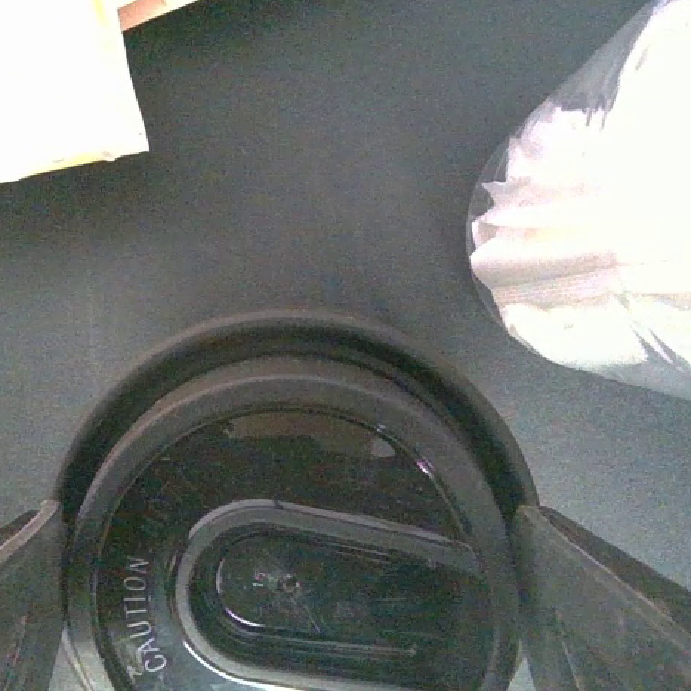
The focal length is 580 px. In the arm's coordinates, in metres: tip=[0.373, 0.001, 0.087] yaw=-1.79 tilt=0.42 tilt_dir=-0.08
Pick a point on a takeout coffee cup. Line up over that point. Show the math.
Takeout coffee cup: pixel (295, 410)
Going straight down, the gripper lands at: (290, 539)
Gap right in the picture ≈ 0.001 m
Gap up in the picture ≈ 0.022 m
Picture right, in the arm's axes = (cos(yaw), sin(yaw)) = (cos(-1.79), sin(-1.79)) = (-0.217, -0.976)
Picture up, in the arm's axes = (-sin(yaw), cos(yaw)) = (0.976, -0.217)
Move = gap right × picture right + gap up × picture up = 0.001 × (-0.217, -0.976) + 0.022 × (0.976, -0.217) = (0.021, -0.006) m
Target = tip + move = (0.373, 0.001) + (0.021, -0.006) = (0.394, -0.005) m
Length of the move = √(0.021² + (-0.006)²) = 0.022 m
Lined up before the move (within 0.02 m)? 0.022 ≥ 0.02, so no
